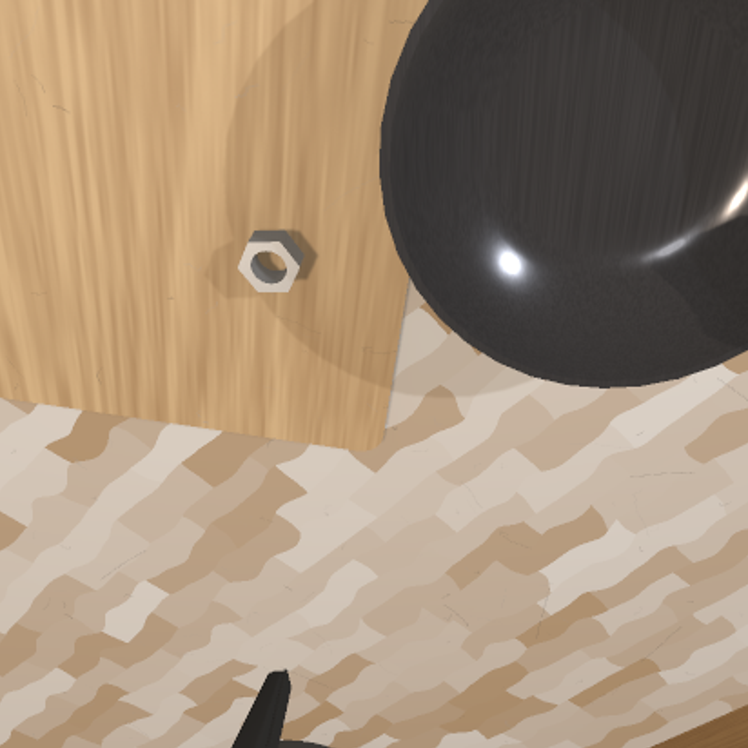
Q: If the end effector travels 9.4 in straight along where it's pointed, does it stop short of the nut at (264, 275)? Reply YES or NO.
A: NO
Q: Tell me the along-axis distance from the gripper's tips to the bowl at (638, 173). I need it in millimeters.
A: 179 mm in the pointing direction.
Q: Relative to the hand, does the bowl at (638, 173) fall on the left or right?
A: The answer is right.
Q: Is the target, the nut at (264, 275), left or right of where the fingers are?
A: Left, as far as I can tell.
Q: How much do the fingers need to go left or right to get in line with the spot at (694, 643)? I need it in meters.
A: My estimate is 0.114 m right.
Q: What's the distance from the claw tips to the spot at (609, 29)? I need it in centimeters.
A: Around 19.3 cm to the spot at (609, 29).
